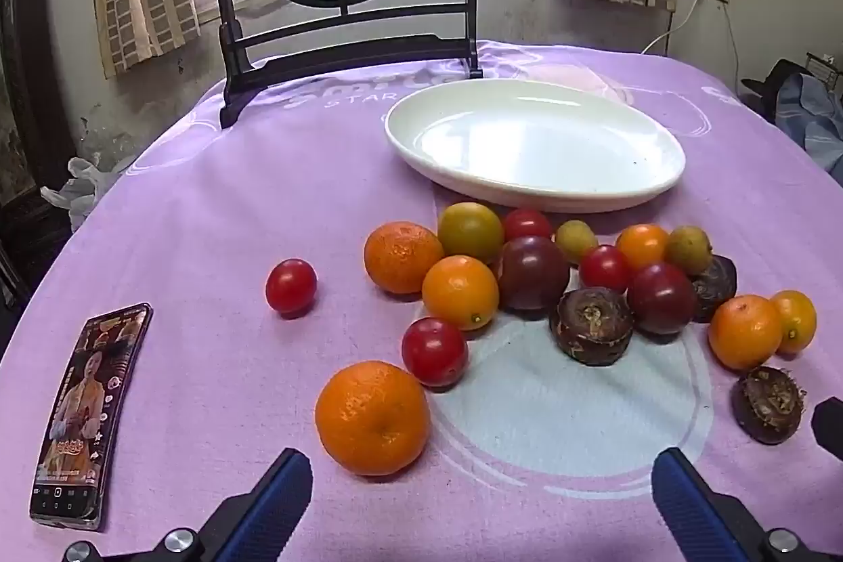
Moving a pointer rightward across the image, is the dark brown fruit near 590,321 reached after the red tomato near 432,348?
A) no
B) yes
B) yes
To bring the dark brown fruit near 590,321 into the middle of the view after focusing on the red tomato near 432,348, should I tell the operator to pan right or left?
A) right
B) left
A) right
